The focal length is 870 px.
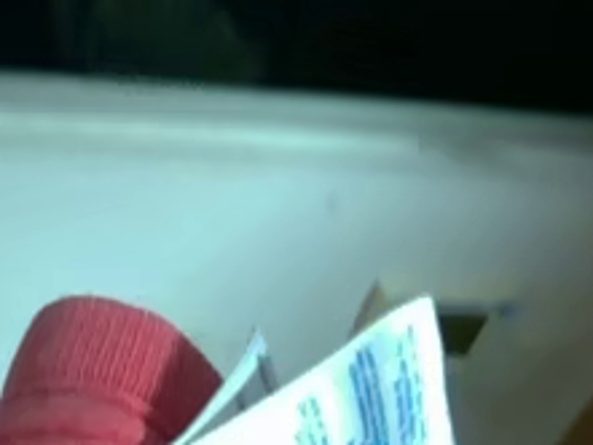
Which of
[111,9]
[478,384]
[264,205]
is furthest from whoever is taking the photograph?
[478,384]

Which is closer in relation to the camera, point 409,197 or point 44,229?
point 44,229

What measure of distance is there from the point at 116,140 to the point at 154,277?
0.131m

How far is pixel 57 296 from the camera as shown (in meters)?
0.679

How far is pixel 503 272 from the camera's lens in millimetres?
795

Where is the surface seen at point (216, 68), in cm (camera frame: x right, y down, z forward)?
(-6.3, -11.6, 67.9)

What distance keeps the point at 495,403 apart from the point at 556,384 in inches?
2.31

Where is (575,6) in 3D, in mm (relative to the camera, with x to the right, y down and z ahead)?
(198, -158, 743)

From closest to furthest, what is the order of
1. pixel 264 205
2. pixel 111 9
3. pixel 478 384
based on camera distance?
pixel 111 9 → pixel 264 205 → pixel 478 384

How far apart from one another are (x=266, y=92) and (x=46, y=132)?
0.185 metres

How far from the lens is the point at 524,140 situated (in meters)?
0.753

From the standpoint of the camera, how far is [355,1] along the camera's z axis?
2.242ft

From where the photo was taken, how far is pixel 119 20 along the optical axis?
632 mm

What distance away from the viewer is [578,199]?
30.29 inches

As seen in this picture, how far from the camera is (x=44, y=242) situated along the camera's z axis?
0.646 metres

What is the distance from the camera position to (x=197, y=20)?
651mm

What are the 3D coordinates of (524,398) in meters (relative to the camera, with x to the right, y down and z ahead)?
(0.212, 0.172, 0.905)

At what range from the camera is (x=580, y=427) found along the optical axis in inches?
35.64

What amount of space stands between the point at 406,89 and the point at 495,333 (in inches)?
9.48

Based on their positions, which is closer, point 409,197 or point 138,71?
point 138,71

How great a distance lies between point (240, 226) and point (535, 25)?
0.879 feet

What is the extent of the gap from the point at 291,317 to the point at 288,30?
23.7 centimetres

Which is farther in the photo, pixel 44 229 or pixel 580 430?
pixel 580 430
